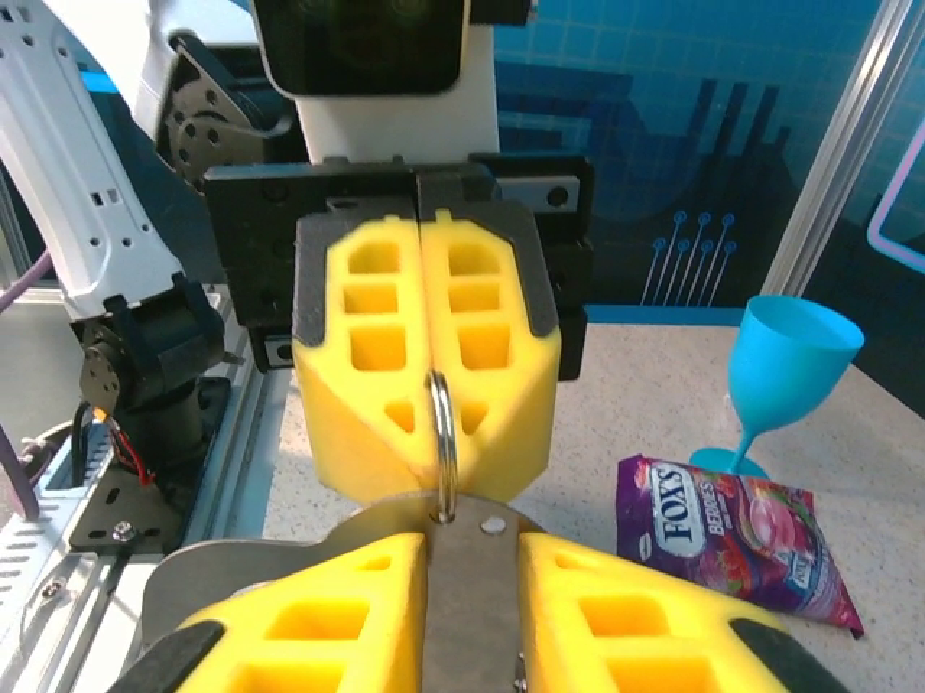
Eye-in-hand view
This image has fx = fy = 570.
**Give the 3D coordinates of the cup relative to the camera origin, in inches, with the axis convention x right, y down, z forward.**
[9.3, 0.3, 16.1]

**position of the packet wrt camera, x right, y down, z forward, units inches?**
[8.0, 5.4, 16.5]

